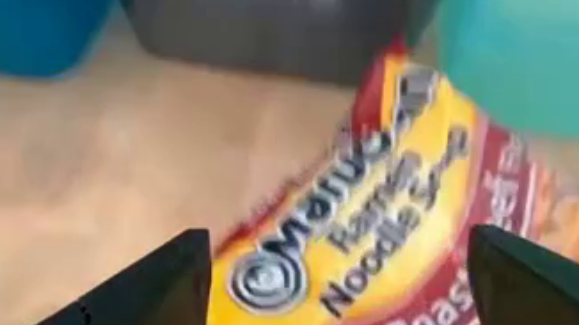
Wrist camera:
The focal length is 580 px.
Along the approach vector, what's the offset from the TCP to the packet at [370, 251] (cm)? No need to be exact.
4
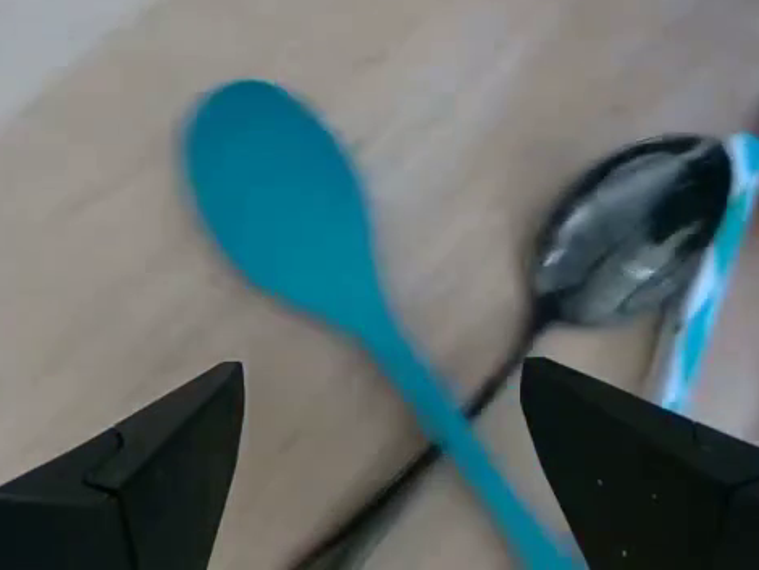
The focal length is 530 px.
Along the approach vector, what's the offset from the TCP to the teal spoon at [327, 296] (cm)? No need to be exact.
2
